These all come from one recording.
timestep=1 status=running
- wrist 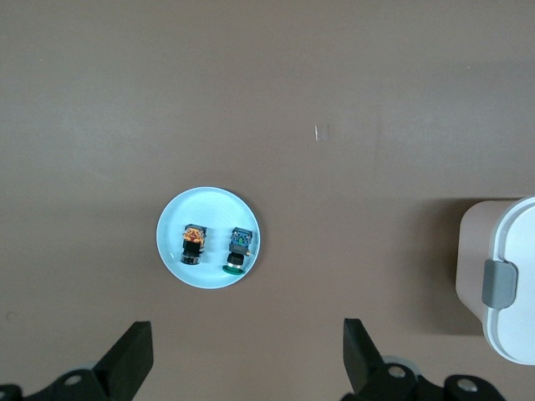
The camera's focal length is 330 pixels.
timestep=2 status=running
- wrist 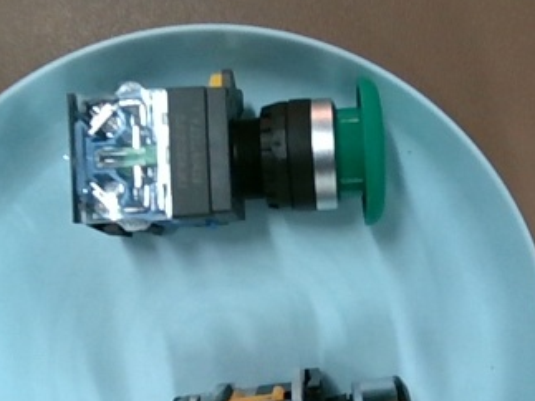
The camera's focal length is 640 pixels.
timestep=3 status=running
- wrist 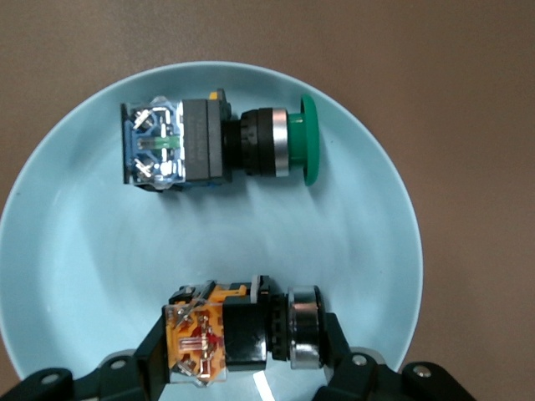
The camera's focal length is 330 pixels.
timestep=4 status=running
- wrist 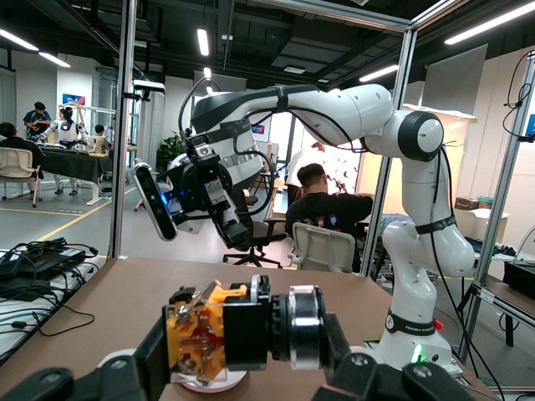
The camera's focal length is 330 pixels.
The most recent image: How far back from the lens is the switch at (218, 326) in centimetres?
12.7cm
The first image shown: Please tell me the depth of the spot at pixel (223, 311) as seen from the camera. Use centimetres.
60.6cm
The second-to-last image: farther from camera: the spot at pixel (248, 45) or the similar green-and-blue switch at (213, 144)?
the spot at pixel (248, 45)
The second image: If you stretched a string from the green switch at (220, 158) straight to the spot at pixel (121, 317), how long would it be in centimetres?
6.0cm
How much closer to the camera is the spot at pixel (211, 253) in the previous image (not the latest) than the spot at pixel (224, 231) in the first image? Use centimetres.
42.9cm
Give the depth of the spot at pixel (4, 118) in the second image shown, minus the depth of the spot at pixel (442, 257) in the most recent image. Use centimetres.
-58.8cm
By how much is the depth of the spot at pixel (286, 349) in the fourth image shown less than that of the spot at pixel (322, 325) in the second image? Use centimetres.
5.6cm
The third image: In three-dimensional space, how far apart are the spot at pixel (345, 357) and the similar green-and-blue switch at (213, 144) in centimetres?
9.2cm
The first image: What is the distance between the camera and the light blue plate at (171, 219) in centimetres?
58.3cm
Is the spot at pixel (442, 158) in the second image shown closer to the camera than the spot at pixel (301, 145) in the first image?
yes
